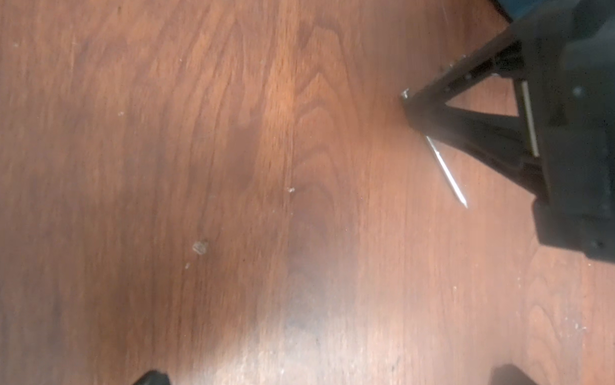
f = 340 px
the surface at x=102, y=197 camera depth - 13 cm
the surface at x=249, y=222 to the surface at x=378, y=107 dist - 9 cm
the surface at x=378, y=107 depth estimate - 17 cm
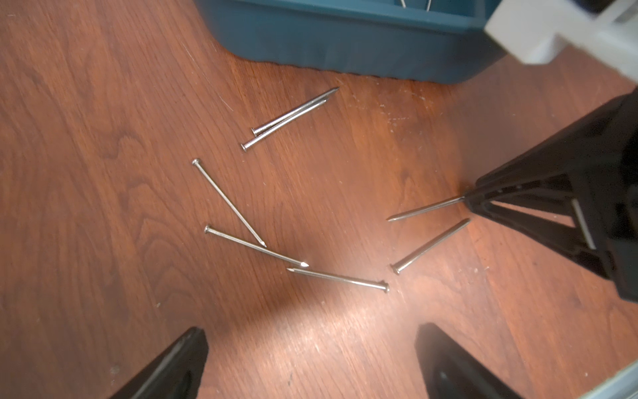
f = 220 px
the surface at x=107, y=323 camera depth - 15 cm
the surface at x=256, y=116 to the surface at x=107, y=323 dist - 17 cm
the surface at x=484, y=79 depth estimate - 19 cm
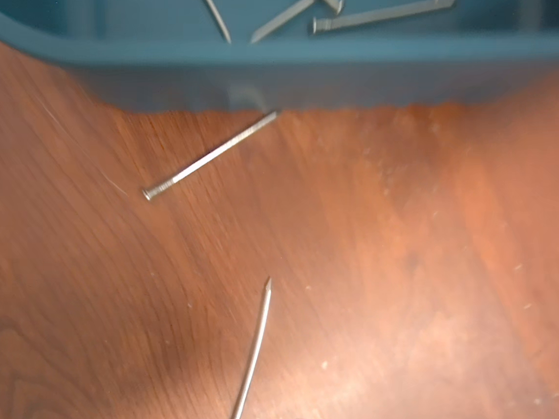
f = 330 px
the surface at x=45, y=196 camera depth - 14 cm
the surface at x=104, y=388 to the surface at x=111, y=215 dist - 8 cm
the surface at x=318, y=110 depth estimate - 16 cm
